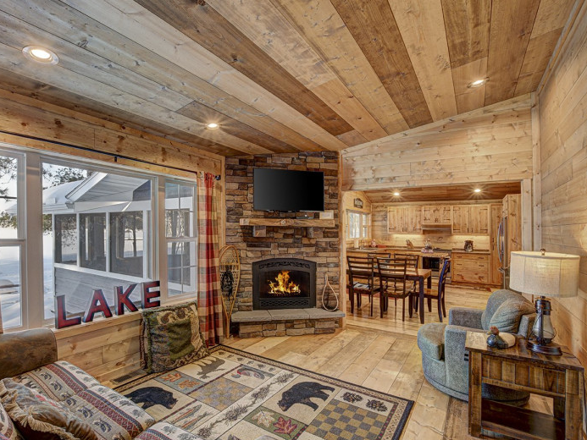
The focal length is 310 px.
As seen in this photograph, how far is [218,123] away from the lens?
3126mm

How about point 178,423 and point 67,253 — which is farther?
point 67,253

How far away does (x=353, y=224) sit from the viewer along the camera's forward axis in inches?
331

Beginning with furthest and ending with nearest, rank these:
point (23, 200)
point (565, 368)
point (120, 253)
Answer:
1. point (120, 253)
2. point (23, 200)
3. point (565, 368)

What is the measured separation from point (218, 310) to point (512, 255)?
310 cm

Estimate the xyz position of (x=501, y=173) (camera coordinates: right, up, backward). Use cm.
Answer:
(235, 53, -364)

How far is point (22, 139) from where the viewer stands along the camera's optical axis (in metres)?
2.35

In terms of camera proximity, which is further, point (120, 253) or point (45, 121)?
point (120, 253)

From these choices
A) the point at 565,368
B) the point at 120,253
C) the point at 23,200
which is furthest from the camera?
the point at 120,253

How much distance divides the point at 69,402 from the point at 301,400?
1674 millimetres

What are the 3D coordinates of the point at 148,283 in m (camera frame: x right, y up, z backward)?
(-1.58, -0.70, -3.34)

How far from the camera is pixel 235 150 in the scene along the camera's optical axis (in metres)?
4.03

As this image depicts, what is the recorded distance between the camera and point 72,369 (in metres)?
2.14

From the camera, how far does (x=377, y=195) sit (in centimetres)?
869

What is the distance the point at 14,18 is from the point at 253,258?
331 cm

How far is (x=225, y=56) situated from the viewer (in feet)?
6.66

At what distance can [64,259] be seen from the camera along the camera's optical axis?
2782mm

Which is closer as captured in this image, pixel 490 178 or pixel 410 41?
pixel 410 41

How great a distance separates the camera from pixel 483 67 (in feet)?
8.85

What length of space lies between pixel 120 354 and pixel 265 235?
7.00ft

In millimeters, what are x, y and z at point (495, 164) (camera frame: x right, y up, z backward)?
(2317, 637, -3686)

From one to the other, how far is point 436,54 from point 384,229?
7260mm

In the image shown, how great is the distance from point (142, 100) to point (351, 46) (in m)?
1.69
